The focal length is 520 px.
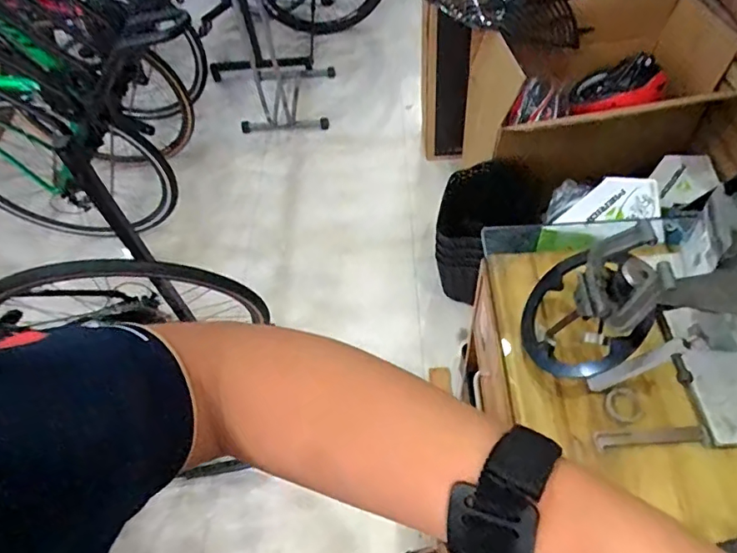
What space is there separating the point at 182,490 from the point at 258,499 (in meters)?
0.218

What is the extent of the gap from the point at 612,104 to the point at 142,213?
1.662 metres

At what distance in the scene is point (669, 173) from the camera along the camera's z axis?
159.2cm

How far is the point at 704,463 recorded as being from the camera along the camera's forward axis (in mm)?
615

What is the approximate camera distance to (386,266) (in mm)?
1852

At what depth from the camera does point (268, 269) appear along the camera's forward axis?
1811mm

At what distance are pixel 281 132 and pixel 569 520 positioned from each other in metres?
2.510

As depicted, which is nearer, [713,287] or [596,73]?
[713,287]

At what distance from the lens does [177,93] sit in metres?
2.449

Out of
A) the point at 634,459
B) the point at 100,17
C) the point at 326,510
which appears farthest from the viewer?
the point at 326,510

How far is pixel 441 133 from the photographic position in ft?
7.105

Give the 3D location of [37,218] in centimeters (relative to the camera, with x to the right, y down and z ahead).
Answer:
(-118.0, -20.5, 184.0)

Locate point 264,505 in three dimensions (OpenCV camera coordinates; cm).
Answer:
(-27.7, 61.1, 138.3)

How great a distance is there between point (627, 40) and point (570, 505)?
76.31 inches

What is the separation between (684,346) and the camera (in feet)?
1.933

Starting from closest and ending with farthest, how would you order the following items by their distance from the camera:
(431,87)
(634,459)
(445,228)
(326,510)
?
(634,459) → (326,510) → (445,228) → (431,87)

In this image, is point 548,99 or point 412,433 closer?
point 412,433

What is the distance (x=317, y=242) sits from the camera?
6.032 ft

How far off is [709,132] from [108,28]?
1614 mm

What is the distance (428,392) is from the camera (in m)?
0.260

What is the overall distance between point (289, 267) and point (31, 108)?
0.863m

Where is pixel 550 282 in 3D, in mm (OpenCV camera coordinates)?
(263, 8, 746)
